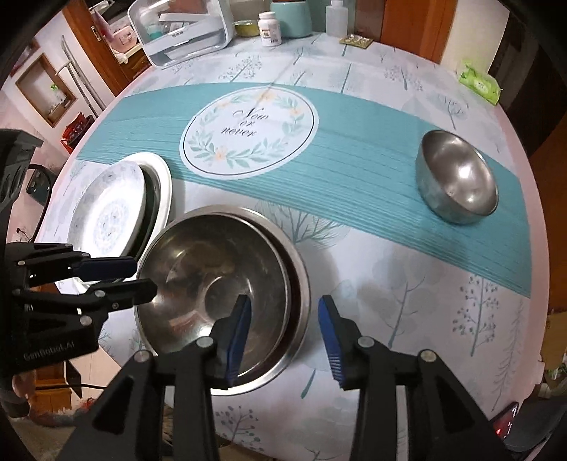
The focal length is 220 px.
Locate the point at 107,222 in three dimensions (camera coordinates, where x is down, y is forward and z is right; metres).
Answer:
(-0.030, 0.227, -0.248)

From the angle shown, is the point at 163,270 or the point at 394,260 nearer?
the point at 163,270

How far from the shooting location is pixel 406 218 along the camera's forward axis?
20.7 centimetres

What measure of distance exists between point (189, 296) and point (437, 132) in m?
0.31

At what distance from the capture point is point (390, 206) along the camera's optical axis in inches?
8.37

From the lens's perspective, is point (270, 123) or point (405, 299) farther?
point (270, 123)

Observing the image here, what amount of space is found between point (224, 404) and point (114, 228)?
24.9 cm

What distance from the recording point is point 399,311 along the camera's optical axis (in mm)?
179

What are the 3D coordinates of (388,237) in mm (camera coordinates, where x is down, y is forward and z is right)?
(-7, 202, 106)

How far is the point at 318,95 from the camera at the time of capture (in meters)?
0.28

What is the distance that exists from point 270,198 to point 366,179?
0.11 m

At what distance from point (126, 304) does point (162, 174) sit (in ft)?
0.60

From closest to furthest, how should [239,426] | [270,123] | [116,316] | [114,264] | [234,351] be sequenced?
[234,351]
[114,264]
[239,426]
[116,316]
[270,123]

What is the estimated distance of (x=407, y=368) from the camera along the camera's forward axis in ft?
0.21

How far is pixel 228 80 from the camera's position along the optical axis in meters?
0.32

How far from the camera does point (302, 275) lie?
0.15 m

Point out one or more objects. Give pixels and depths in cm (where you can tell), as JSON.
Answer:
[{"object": "steel plate", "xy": [152, 204], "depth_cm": 21.5}, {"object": "green wipes pack", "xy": [478, 81]}, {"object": "small steel bowl", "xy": [457, 173], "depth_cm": 18.1}, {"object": "white patterned plate", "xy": [106, 209], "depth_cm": 23.5}, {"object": "teal jar", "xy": [291, 17]}, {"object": "wider steel bowl", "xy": [299, 284], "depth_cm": 14.7}]

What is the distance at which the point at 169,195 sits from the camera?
0.22m
